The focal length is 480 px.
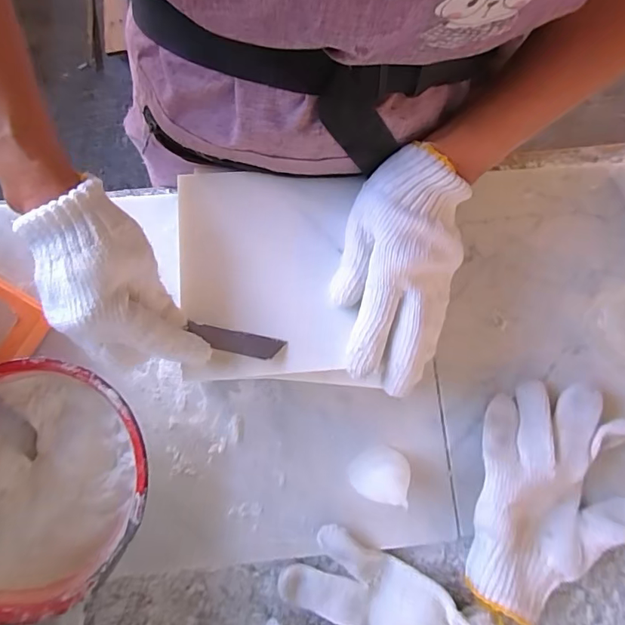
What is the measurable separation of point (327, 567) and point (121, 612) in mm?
163

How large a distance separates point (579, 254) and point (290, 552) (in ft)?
1.15

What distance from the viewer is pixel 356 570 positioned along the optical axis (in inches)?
16.29

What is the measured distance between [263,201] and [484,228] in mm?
214

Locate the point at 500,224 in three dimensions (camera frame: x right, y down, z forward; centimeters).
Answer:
(17.1, -8.4, 43.8)

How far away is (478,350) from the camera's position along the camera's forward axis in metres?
0.43

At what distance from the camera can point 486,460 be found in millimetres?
403

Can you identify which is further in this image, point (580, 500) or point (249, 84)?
point (580, 500)

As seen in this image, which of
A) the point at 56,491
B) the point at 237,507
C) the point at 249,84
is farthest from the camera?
the point at 237,507

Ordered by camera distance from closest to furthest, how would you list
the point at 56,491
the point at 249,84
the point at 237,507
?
the point at 249,84 → the point at 56,491 → the point at 237,507

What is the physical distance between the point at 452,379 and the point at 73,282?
1.013 ft

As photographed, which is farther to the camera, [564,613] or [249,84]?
[564,613]

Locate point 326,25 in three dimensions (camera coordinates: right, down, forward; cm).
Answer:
(0.6, -12.8, 19.5)

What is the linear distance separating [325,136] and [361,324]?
0.13 meters

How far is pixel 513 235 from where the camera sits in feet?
1.42

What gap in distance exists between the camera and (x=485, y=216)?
0.44 meters

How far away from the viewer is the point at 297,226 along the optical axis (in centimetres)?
35.4

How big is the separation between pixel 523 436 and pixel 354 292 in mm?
190

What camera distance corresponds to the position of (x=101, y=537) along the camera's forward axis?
367 mm

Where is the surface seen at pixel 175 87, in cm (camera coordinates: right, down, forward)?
(-9.2, -15.2, 29.7)

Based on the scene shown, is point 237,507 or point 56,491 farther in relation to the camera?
point 237,507

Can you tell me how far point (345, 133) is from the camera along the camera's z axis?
0.30 metres

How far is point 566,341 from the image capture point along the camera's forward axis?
1.428 ft
